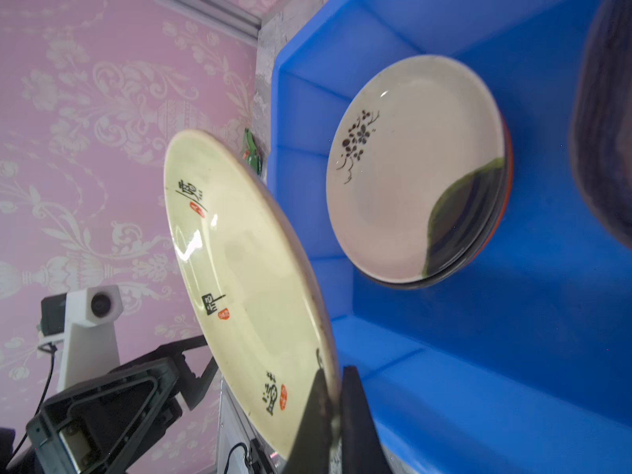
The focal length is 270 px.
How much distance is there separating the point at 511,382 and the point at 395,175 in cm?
15.4

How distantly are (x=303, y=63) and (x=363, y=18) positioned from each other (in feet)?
0.222

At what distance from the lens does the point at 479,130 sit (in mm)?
150

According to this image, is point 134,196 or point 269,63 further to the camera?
point 134,196

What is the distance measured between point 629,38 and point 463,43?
99 millimetres

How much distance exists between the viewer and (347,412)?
0.236 ft

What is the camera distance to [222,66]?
55.8 centimetres

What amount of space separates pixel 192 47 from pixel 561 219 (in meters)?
0.632

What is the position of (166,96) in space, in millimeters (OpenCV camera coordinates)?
(-280, -249, 518)

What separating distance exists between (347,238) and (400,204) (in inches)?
2.17

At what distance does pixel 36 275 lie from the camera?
47.7 cm

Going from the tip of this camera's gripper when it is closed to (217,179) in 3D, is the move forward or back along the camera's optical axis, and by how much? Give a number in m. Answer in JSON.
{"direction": "forward", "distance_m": 0.040}

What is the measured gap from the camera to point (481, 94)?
144mm

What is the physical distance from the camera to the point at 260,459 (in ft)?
1.612

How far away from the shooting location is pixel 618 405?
0.411ft

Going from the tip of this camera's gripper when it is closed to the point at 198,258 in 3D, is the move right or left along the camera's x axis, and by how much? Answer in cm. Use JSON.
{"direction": "left", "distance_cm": 8.2}

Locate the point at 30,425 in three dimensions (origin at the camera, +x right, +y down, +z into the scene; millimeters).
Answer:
(-191, 118, 195)

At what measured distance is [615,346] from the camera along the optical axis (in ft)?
0.413

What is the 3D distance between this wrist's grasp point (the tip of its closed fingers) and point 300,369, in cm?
4.1

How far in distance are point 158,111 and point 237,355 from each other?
509 millimetres

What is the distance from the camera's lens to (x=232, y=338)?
0.594 ft

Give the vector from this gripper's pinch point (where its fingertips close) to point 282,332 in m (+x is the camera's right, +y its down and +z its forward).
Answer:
(-0.022, -0.002, 0.046)

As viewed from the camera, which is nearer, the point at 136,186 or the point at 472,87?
the point at 472,87

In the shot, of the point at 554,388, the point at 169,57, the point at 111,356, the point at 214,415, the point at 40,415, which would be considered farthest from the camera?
the point at 214,415

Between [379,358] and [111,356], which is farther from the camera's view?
[111,356]

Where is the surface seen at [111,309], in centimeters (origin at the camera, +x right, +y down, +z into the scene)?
(-18.8, 6.2, 26.2)

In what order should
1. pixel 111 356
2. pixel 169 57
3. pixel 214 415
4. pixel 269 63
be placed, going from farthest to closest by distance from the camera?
pixel 214 415, pixel 169 57, pixel 269 63, pixel 111 356
